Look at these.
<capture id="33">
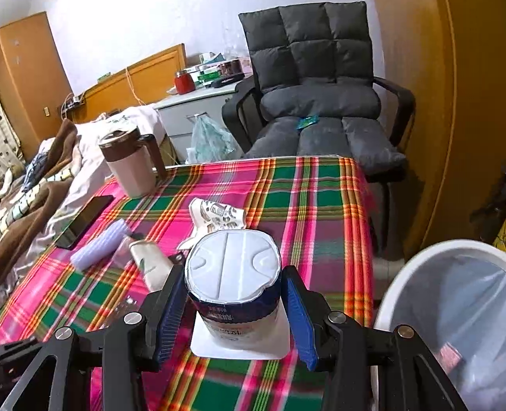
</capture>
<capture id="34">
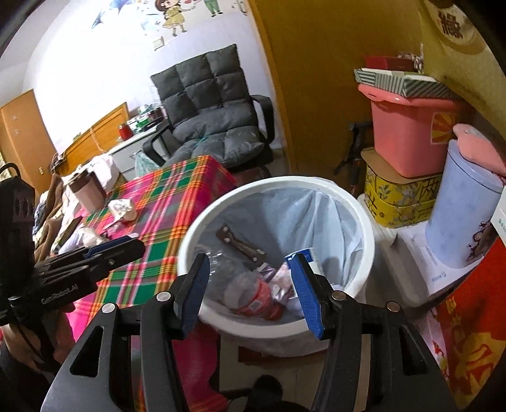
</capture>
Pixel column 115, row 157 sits 0.952 m from the camera.
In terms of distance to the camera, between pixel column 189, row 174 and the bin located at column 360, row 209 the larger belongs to pixel column 189, row 174.
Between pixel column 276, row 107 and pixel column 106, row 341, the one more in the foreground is pixel column 106, row 341.
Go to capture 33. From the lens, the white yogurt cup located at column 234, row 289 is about 0.099 m away.
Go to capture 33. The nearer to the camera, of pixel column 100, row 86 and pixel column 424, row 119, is pixel column 424, row 119.
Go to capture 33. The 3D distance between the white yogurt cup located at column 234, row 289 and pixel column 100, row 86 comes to 1.983 m.
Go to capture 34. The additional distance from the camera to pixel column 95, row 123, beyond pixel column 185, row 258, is 0.991 m.
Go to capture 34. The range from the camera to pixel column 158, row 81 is 0.681 m.
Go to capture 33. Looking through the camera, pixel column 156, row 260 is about 0.233 m away.
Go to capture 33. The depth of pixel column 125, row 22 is 1.115 m.
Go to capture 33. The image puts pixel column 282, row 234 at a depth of 0.295 m.
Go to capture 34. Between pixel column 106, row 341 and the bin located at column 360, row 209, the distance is 0.255 m.
